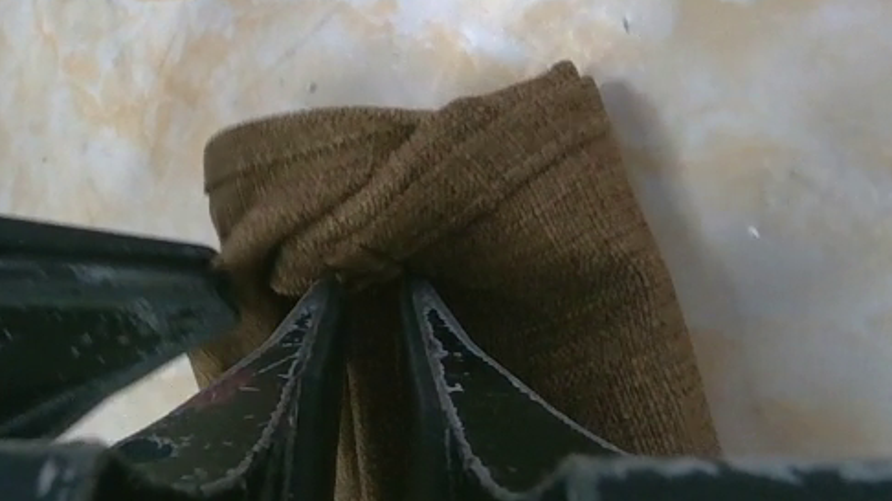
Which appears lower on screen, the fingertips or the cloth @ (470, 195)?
In the 2D image, the fingertips appear lower than the cloth @ (470, 195).
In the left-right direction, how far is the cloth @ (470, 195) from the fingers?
It's 0.017 metres right.
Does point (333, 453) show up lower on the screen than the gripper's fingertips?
Yes.
